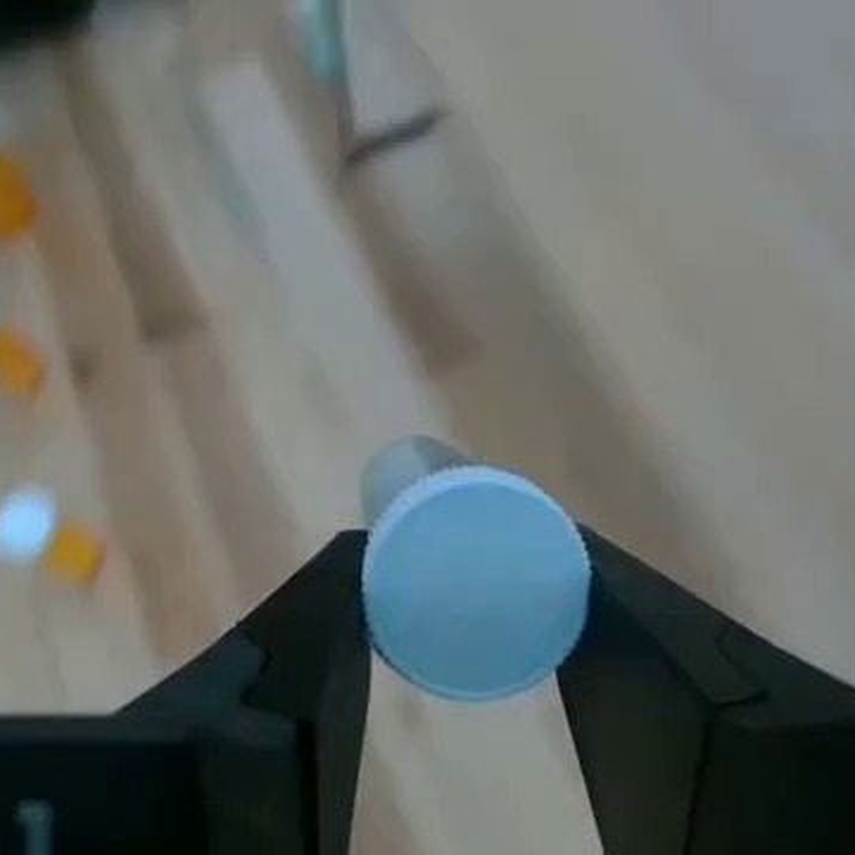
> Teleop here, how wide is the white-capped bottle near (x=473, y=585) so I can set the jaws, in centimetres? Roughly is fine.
Roughly 3 centimetres.
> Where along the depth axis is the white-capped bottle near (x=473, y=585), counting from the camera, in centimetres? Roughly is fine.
Roughly 9 centimetres.
